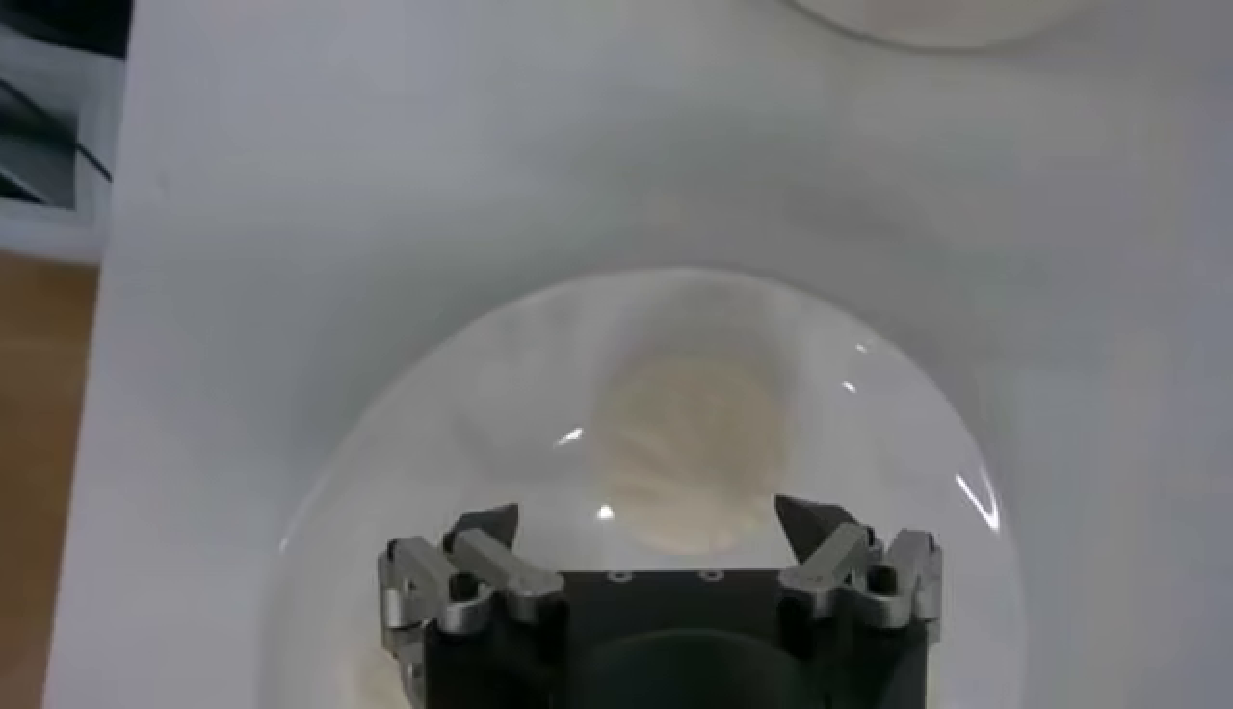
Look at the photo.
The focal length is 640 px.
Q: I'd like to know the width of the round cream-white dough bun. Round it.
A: 8cm
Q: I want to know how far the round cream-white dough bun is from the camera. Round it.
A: 27cm
